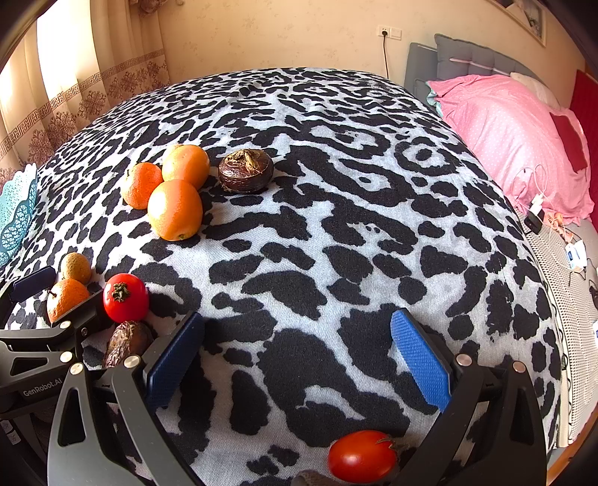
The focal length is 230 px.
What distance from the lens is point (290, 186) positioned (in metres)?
0.16

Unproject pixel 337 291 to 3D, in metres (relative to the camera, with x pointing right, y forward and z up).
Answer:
(0.021, 0.118, -0.023)

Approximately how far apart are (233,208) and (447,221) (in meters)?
0.15

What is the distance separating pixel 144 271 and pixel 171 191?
55 mm

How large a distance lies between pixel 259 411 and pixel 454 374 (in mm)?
81

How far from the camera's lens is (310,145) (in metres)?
0.19

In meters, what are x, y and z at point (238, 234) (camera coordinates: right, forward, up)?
(-0.037, 0.141, 0.008)

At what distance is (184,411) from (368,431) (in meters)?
0.08

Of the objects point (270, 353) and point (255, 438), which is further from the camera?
point (270, 353)

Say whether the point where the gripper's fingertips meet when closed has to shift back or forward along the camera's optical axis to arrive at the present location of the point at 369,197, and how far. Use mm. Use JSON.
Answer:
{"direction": "forward", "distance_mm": 29}

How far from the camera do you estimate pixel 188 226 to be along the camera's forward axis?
0.13 metres

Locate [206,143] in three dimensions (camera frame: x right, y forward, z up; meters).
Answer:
(-0.093, 0.207, 0.106)

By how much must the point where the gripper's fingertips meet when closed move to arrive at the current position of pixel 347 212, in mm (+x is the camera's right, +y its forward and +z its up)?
(32, 20, 59)

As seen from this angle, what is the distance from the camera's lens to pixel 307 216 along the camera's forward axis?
0.485ft

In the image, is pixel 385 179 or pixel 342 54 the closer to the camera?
pixel 385 179

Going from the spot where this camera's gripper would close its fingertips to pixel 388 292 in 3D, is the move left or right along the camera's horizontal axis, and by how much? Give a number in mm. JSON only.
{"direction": "right", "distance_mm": 48}

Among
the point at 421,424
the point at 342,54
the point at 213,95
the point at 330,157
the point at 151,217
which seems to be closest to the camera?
the point at 421,424

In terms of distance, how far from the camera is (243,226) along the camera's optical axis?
5.67 inches

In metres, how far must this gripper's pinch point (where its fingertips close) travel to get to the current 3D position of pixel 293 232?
0.05

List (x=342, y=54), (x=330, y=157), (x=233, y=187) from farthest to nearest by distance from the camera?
(x=342, y=54) > (x=330, y=157) > (x=233, y=187)

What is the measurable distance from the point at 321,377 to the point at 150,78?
5.763 feet

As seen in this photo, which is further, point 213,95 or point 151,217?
point 213,95

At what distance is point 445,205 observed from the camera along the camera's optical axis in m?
0.15

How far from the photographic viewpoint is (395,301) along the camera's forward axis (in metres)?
0.11

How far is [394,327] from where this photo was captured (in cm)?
10.0

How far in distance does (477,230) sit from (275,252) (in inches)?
6.03

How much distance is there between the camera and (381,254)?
130 mm
